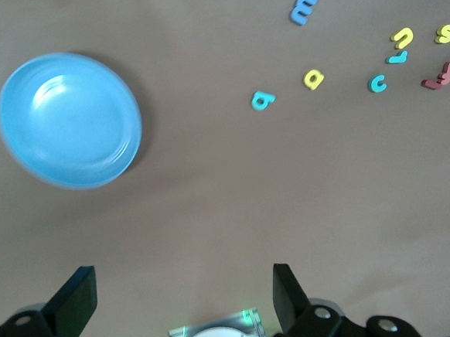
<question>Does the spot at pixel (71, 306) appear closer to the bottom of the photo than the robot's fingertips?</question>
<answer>yes</answer>
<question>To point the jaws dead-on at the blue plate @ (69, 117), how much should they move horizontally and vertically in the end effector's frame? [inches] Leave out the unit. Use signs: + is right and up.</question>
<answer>-7.6, 3.8</answer>
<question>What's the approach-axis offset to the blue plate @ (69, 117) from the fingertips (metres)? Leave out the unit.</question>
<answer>0.289</answer>
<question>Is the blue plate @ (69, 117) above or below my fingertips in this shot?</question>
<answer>above</answer>
